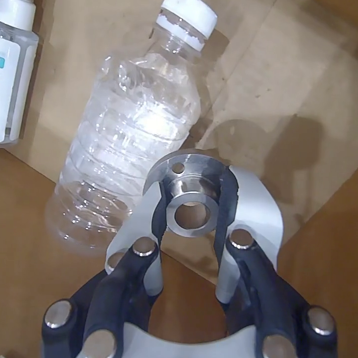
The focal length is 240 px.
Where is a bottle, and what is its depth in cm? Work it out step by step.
Pixel: (129, 133)
Opposite edges: (59, 238), (205, 2)
Apparent size = sqrt((205 - 59)**2 + (238 - 2)**2) = 278 px
Actual size ~ 18.1 cm
Depth = focal length * actual size / apparent size = 240 * 18.1 / 278 = 15.6 cm
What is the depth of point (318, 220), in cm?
17.6
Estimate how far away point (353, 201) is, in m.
0.151
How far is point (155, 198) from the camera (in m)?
0.113
